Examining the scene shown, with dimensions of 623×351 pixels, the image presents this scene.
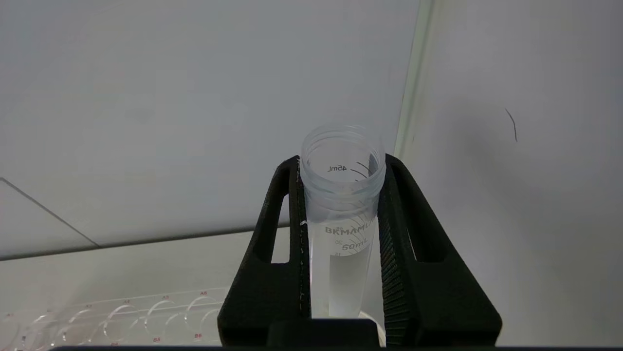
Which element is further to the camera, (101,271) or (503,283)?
(101,271)

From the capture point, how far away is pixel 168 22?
0.215m

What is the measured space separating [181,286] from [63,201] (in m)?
0.161

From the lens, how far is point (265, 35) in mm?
231

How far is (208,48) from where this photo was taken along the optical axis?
9.17 inches

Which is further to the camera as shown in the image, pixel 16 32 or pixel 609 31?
pixel 16 32

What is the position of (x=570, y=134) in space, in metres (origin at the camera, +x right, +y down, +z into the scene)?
(0.104, -0.018, 0.127)

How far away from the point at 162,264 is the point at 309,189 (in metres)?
0.333

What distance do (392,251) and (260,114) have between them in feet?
0.680

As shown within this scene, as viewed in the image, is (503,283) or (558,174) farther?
(503,283)

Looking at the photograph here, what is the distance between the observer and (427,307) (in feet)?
0.287

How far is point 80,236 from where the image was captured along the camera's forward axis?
40.7cm

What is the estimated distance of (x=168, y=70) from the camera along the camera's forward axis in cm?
24.2

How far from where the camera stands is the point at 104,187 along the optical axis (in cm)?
33.8

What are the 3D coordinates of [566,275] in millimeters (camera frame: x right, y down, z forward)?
(113, 43, 141)

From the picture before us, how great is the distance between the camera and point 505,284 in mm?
189

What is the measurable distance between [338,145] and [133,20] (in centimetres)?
17.0

